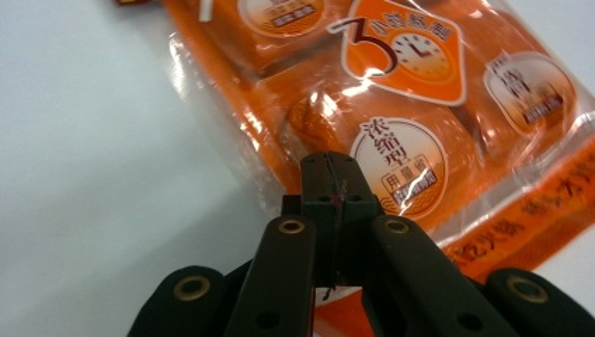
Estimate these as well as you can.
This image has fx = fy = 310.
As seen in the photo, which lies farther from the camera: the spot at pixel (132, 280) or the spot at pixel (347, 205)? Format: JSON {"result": "spot at pixel (132, 280)"}
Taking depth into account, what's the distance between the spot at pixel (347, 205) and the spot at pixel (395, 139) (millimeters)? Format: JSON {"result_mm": 43}
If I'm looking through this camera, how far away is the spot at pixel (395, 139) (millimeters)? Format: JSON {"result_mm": 108}
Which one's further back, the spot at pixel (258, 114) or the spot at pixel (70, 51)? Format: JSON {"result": "spot at pixel (70, 51)"}
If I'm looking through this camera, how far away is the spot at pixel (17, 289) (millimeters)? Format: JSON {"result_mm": 98}
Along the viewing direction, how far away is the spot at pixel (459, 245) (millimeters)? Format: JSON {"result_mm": 107}
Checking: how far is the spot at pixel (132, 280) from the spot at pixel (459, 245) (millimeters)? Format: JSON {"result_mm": 115}
